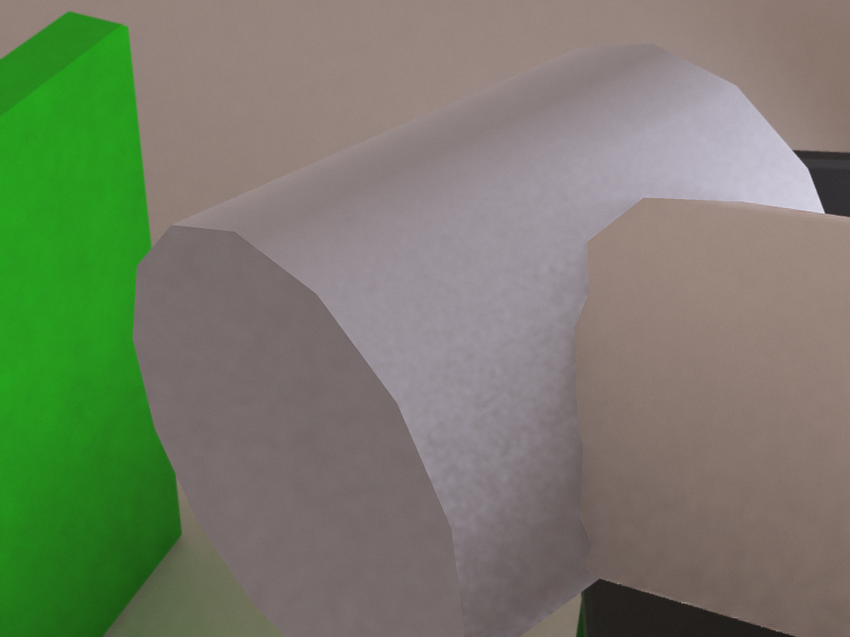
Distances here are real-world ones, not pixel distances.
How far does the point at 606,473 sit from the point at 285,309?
0.064 metres

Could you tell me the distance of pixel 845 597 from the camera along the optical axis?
0.801 feet

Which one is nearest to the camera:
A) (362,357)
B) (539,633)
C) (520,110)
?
(362,357)

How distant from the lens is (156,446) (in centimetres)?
179.5

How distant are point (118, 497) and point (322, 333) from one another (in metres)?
1.543

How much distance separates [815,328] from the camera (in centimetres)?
24.5

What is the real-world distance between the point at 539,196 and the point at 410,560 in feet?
0.235

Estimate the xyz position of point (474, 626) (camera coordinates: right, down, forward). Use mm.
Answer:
(9, 54, 256)

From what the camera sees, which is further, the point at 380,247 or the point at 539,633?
the point at 539,633

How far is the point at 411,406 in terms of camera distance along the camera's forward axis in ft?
0.793

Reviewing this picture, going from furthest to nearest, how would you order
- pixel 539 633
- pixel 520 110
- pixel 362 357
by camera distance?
pixel 539 633
pixel 520 110
pixel 362 357

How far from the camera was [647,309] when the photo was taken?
25.9 cm

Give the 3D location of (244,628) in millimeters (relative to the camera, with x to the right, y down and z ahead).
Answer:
(-227, 389, 1824)

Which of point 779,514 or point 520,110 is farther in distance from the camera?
point 520,110

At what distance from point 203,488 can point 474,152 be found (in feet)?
0.319

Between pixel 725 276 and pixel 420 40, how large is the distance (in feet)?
9.392

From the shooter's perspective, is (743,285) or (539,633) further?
(539,633)

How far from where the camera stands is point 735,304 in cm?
25.3

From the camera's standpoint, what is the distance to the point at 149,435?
5.807ft

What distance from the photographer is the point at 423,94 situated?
2.880 m

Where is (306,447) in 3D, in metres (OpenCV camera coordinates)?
(-0.022, 0.024, 0.272)

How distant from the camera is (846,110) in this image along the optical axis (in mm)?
2884

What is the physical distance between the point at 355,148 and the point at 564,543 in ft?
0.300
